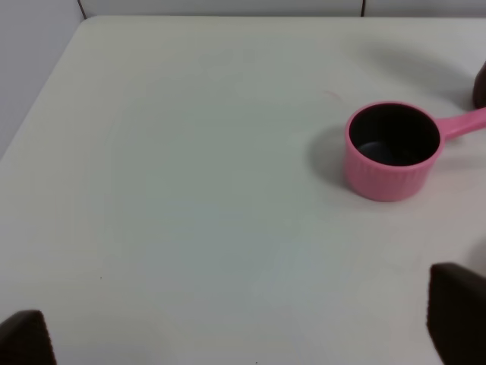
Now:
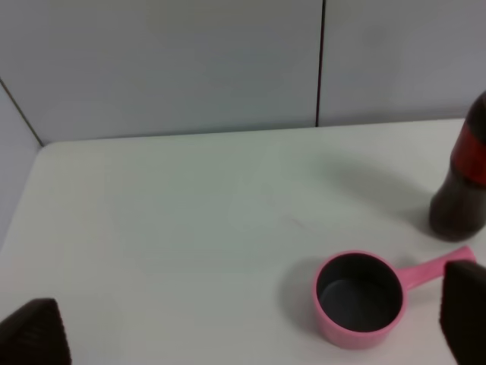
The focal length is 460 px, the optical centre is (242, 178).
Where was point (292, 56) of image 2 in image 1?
out of view
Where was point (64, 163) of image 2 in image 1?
[104, 35]
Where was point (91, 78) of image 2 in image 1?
out of view
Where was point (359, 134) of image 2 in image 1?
[406, 25]
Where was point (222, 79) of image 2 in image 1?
out of view
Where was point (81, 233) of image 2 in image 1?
[116, 91]
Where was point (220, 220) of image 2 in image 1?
[255, 89]
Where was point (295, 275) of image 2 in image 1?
[327, 138]
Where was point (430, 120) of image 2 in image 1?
[481, 21]
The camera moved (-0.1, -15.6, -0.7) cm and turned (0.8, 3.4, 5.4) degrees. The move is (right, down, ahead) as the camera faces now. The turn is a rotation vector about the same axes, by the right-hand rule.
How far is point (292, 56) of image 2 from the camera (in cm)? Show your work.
Match in image 1: out of view, so can't triangulate
Estimated depth ≈ 60.5 cm
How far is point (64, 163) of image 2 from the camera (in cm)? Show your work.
Match in image 1: (104, 35)
Lens distortion: small
Without the rotation = (104, 35) rotated by (-0.8, -3.4, -5.4) degrees = (61, 54)
Parallax in y = 54 - 163 = -109 px
Pixels from centre = 54 - 178 = -124 px
Depth = (focal length * move down - pixels from centre * move ahead) / parallax = (460 * (-15.6) - (-124) * (-0.7)) / (-109) = (-7176 - 86.8) / (-109) = -7262.8 / (-109) = 66.6 cm
